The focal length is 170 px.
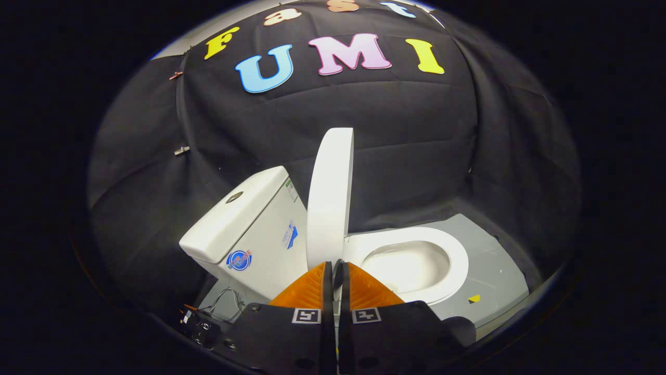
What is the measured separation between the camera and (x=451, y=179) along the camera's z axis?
881mm

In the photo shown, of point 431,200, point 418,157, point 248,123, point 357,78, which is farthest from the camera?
point 431,200

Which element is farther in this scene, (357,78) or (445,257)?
(357,78)

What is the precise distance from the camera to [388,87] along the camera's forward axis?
59.8 centimetres

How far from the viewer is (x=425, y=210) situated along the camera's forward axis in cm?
100.7

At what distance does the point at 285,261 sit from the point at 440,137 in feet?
2.995

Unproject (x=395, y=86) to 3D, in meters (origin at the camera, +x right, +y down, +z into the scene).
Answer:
(0.262, -0.561, 0.594)

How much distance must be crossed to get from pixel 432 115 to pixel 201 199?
138.4 centimetres

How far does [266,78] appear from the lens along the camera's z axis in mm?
566

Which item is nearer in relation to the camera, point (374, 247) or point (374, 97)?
point (374, 247)

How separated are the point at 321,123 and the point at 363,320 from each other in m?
0.777

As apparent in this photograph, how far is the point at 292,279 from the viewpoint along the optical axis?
1.101 feet

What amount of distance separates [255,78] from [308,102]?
33.3 centimetres

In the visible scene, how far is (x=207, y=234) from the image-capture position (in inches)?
7.61

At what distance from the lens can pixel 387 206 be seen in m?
0.972

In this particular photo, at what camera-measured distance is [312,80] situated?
587 mm

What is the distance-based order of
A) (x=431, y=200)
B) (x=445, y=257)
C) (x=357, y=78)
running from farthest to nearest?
(x=431, y=200)
(x=357, y=78)
(x=445, y=257)

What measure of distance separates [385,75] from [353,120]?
311 millimetres

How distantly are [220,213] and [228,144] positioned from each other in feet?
2.292

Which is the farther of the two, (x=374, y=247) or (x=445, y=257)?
(x=374, y=247)

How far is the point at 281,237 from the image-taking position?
0.350m

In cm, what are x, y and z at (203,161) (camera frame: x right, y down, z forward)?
(-79.6, -22.6, 76.3)

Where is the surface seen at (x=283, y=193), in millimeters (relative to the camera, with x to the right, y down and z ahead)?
(-134, -3, 408)
